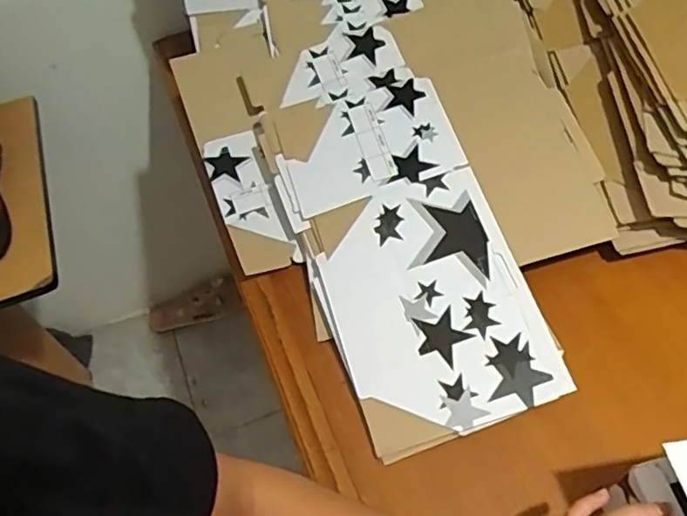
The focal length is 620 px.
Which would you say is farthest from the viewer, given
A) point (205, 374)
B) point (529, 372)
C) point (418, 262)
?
point (205, 374)

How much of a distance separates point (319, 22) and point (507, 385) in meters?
0.52

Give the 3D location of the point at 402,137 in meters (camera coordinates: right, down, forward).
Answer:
(0.070, -0.144, 0.735)

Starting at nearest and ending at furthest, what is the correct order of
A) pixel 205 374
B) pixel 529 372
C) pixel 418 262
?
pixel 529 372 < pixel 418 262 < pixel 205 374

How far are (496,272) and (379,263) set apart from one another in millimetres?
125

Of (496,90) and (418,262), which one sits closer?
(418,262)

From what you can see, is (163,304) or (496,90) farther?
(163,304)

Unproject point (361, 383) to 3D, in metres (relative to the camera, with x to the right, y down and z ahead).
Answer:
(0.018, 0.126, 0.620)

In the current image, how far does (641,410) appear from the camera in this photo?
1.962ft

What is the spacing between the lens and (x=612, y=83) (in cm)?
73.3

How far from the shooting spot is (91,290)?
1.41 metres

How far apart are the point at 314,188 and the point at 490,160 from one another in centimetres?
21.7

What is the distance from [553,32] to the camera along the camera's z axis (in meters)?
0.81

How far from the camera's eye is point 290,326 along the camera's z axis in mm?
693

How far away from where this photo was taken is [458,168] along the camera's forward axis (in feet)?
2.33

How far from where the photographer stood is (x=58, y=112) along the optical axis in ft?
3.40

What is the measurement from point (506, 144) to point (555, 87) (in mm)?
96

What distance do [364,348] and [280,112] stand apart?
1.060 feet

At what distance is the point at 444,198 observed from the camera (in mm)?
696

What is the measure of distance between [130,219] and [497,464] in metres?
0.94

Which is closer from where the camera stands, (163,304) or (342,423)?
(342,423)

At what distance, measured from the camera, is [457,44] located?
2.599 feet

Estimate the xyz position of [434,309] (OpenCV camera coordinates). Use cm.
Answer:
(9.6, 5.5, 64.7)
